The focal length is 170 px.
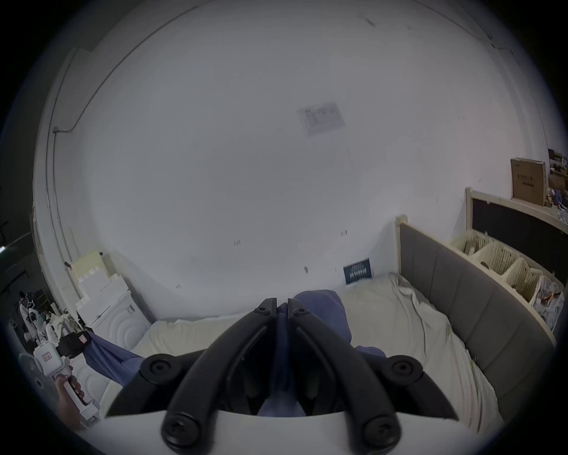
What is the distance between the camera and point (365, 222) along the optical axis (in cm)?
91.1

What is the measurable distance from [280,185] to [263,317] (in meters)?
0.840

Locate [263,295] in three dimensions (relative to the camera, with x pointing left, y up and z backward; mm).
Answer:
(140, -448, -1054)

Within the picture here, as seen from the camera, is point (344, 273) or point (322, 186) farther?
point (344, 273)

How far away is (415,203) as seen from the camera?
2.835ft

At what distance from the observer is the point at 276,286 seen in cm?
103.3

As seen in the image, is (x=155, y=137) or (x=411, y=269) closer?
(x=411, y=269)

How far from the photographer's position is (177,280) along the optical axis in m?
1.072

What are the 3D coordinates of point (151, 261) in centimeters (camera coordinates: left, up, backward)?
(104.9, -26.5, -104.7)

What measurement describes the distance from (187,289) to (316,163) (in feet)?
4.054

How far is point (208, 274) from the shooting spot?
1.037 metres

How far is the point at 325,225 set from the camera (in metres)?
0.926

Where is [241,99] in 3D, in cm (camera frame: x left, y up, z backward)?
(24.2, 72.3, -74.6)

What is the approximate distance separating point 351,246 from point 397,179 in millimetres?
497

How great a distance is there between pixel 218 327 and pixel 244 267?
0.447 metres

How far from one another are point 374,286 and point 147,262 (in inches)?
64.80

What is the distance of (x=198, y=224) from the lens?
95.2 centimetres

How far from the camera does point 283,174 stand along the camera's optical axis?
33.93 inches

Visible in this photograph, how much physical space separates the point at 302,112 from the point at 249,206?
59.4 cm

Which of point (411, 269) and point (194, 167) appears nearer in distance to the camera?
point (411, 269)

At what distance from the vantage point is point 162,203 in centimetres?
92.2
